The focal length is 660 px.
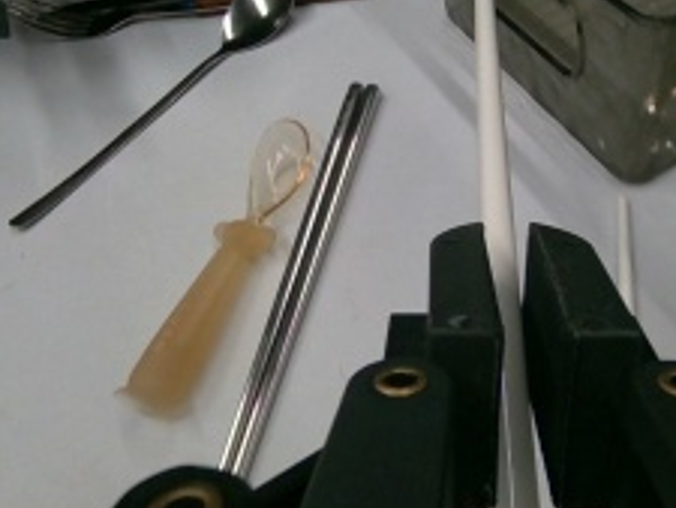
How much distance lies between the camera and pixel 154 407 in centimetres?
22.5

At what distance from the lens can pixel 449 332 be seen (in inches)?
2.87

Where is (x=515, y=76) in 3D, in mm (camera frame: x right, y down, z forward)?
(81, -81, 285)

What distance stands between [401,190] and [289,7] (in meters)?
0.14

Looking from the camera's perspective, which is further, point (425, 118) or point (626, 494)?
point (425, 118)

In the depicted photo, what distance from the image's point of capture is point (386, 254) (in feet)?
0.82

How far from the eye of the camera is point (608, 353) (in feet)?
0.23

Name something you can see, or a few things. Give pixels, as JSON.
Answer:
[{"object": "white chopstick", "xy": [491, 94]}]

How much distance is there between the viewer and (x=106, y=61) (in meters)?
0.38

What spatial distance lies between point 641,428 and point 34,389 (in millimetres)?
241

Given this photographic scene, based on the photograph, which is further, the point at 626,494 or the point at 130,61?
the point at 130,61

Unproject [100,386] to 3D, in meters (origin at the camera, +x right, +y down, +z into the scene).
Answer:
(-0.083, 0.047, 0.250)

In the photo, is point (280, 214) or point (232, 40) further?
point (232, 40)

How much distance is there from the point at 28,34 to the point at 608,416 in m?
0.42

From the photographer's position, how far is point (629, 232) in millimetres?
228

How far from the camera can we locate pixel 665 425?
5.9 cm

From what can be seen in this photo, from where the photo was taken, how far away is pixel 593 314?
0.07 metres

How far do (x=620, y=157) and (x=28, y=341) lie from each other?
9.34 inches
